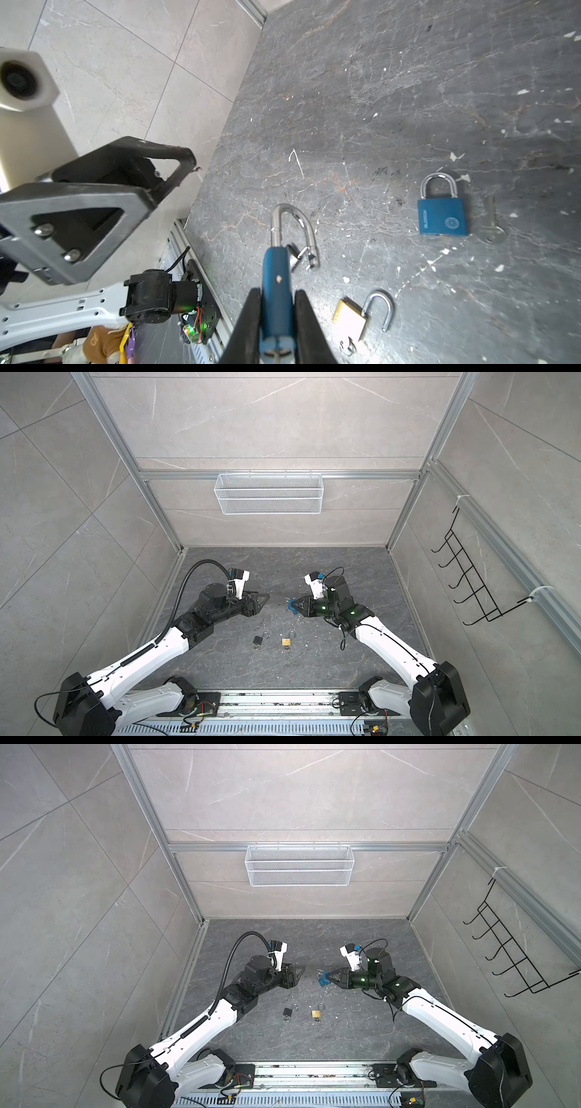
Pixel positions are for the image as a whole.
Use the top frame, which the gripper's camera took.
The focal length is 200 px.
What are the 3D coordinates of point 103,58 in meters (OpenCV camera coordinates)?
(-0.438, -0.291, 0.510)

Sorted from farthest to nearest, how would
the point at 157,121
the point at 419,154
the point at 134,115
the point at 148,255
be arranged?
1. the point at 148,255
2. the point at 157,121
3. the point at 134,115
4. the point at 419,154

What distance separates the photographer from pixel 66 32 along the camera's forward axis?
46.3cm

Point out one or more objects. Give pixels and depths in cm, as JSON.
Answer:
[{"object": "blue padlock", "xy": [276, 271], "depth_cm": 8.9}, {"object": "table", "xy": [376, 94], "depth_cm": 30.2}]

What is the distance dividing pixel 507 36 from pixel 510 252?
0.21 m

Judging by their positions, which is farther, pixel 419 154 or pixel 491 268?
pixel 419 154

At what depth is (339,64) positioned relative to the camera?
0.37 meters

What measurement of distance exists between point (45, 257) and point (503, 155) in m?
0.37

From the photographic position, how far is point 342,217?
0.29 m

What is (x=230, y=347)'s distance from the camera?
60 mm

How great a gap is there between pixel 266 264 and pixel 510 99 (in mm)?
281

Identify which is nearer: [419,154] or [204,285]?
[419,154]

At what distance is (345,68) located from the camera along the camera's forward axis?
361 mm

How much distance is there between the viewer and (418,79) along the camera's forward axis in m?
0.27

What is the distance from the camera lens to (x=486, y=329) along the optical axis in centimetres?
17.2

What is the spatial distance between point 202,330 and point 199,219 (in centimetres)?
27.0

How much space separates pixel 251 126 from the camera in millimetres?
536

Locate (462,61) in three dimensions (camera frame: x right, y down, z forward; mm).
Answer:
(216, -131, 237)
